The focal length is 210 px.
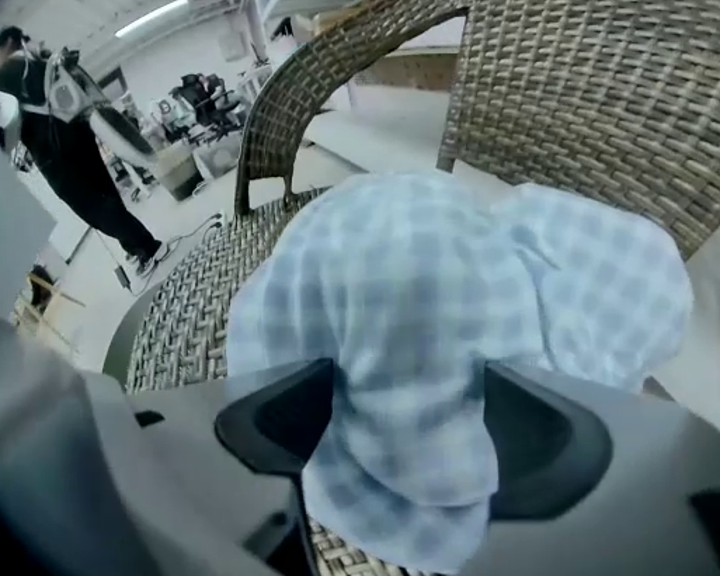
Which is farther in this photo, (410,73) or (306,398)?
(410,73)

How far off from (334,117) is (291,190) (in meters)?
1.49

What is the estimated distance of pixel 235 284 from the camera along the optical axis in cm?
19.6

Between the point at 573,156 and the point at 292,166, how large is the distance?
0.32 meters

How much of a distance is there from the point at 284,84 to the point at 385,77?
1491 mm

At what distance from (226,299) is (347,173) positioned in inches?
42.03

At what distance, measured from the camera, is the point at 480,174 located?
0.18 meters

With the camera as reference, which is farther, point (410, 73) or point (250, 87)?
point (250, 87)

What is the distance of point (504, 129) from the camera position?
5.00 inches

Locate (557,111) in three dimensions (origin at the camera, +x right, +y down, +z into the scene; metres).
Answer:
(0.141, -0.130, 0.079)

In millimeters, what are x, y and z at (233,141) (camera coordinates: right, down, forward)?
(-1135, -1184, 1465)

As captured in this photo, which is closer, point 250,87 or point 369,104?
point 369,104

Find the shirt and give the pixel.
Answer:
(466, 316)

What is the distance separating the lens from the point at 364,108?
4.185 feet

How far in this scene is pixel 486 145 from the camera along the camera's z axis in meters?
0.15

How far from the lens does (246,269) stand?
0.20m

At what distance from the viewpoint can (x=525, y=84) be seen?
0.09 metres

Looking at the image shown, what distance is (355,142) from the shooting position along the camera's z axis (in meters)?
0.87
